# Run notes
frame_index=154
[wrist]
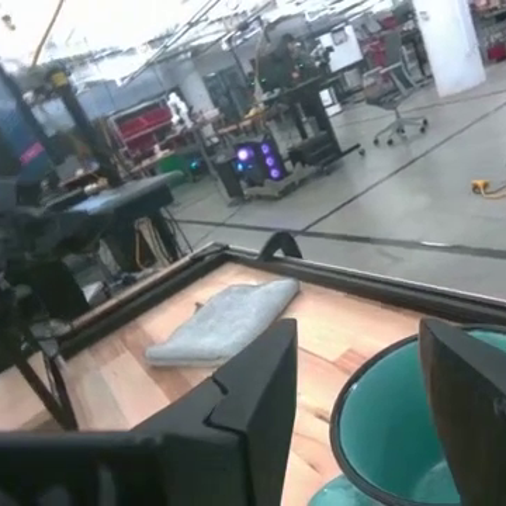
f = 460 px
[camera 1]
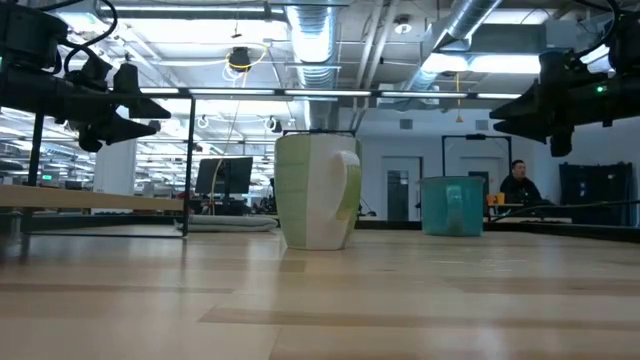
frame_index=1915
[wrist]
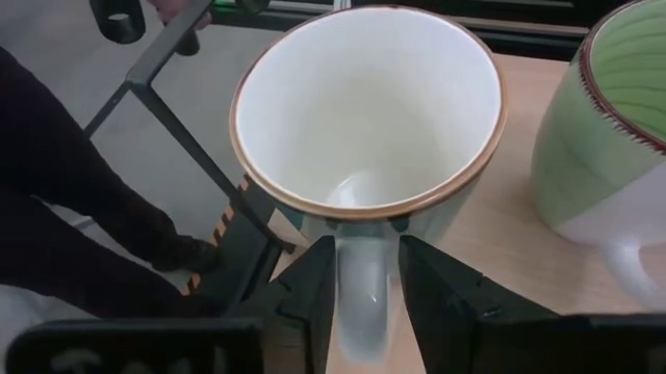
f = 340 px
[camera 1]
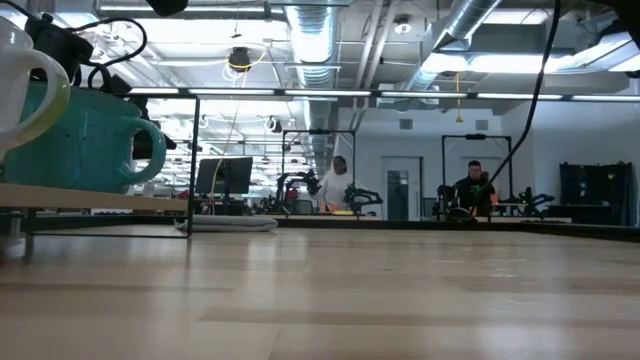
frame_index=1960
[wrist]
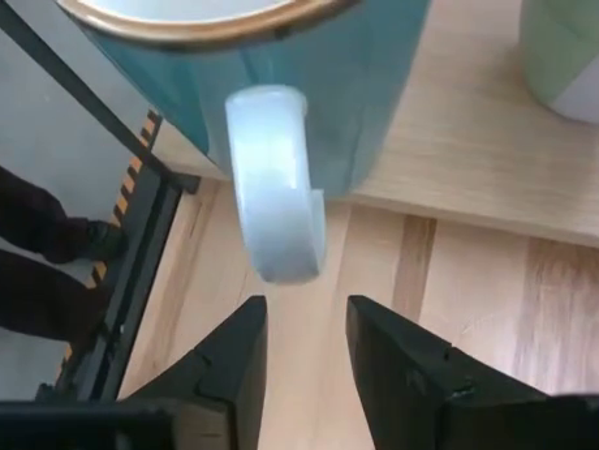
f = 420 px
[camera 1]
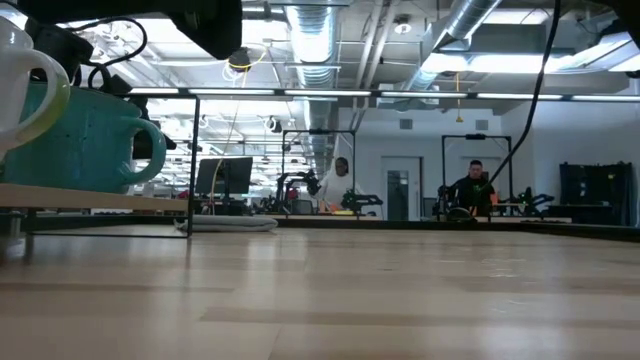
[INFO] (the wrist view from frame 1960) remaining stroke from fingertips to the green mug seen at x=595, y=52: 4.5 centimetres.
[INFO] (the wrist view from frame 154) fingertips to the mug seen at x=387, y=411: 16.0 centimetres.
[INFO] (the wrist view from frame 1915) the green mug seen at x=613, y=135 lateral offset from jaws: Right: 8.6 centimetres.
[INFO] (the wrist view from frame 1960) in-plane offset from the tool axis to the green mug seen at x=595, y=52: Right: 9.1 centimetres; up: 6.4 centimetres.
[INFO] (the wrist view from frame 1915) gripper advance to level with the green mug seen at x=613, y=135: 2.0 centimetres.
